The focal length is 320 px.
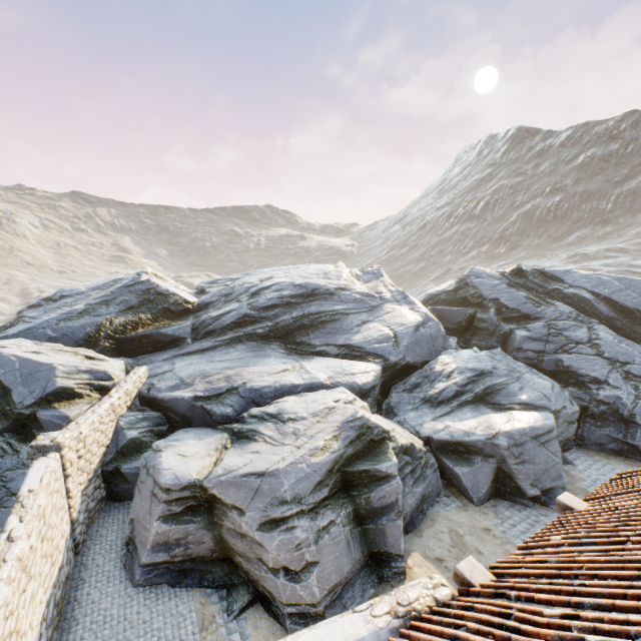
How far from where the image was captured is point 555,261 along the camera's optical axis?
171ft

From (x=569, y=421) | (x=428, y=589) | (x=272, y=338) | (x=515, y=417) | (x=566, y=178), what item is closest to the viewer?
(x=428, y=589)

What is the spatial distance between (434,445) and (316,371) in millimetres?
5093

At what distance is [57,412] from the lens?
10109 mm

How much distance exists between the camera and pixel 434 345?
1611 cm

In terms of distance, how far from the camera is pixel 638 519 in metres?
4.57

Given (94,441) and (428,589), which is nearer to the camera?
(428,589)

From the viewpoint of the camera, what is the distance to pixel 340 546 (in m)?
7.19

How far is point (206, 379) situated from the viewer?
12.7 meters

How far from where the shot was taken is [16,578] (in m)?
5.00

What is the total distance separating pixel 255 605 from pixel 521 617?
6.17 meters

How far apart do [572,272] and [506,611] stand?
830 inches

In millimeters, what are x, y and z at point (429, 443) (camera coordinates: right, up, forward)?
(3934, -4441, 11602)

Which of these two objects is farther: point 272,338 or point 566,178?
point 566,178

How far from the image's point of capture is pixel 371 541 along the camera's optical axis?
7848mm

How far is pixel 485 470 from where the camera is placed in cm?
1038

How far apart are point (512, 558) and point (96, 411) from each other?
1111 cm

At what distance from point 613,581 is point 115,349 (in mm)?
18013

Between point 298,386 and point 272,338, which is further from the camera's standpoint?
point 272,338

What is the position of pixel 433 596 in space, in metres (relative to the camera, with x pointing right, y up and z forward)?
(1.58, -3.88, 4.51)

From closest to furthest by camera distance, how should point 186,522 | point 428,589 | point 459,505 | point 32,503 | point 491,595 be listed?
point 491,595, point 428,589, point 32,503, point 186,522, point 459,505

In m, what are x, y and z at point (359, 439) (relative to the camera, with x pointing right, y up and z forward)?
(1.04, -3.20, 8.63)

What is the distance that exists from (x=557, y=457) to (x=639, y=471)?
414 centimetres
